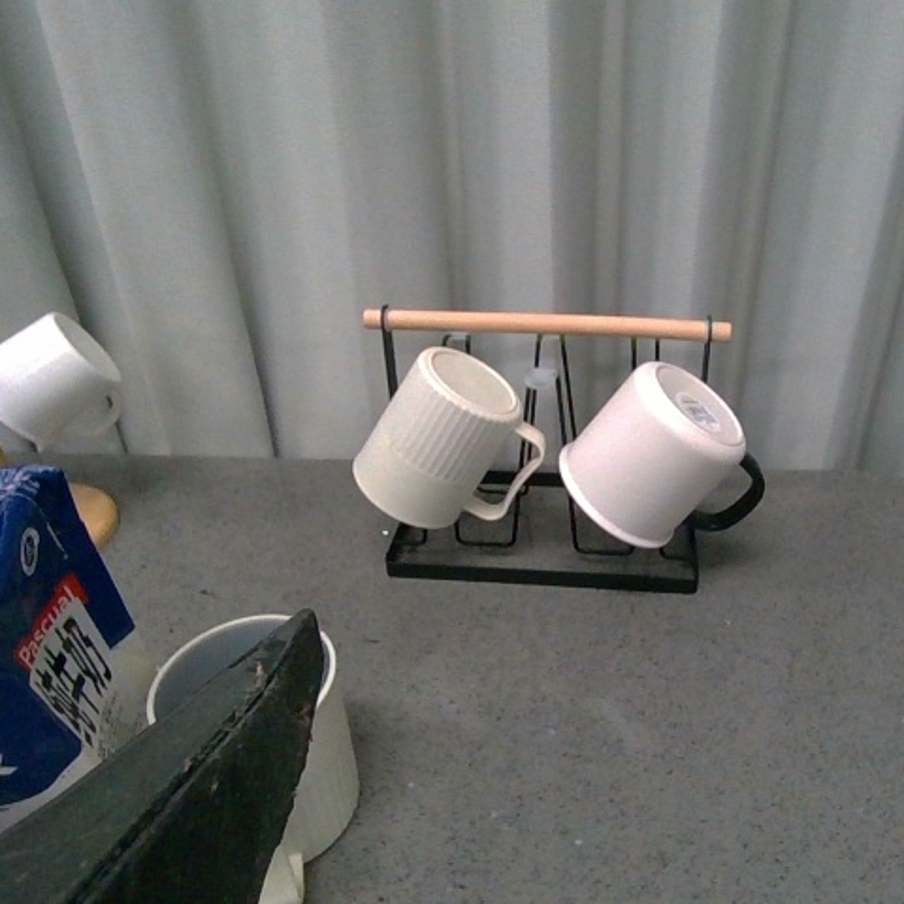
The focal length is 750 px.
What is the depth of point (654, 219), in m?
0.606
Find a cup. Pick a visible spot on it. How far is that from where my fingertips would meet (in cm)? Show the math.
Where the fingertips would meet: at (613, 629), depth ≈ 10.0 cm
Cup: at (451, 415), depth ≈ 45.7 cm
Forward = object depth - fingertip depth = 45.7 - 10.0 = 35.7 cm
Right of the fingertips ≈ -7.1 cm
Down from the fingertips ≈ -5.0 cm
Straight-line distance = sqrt(forward^2 + right^2 + down^2) = sqrt(35.7^2 + (-7.1)^2 + (-5.0)^2) = 36.7 cm
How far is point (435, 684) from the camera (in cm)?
46.1
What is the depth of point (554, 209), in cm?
57.4
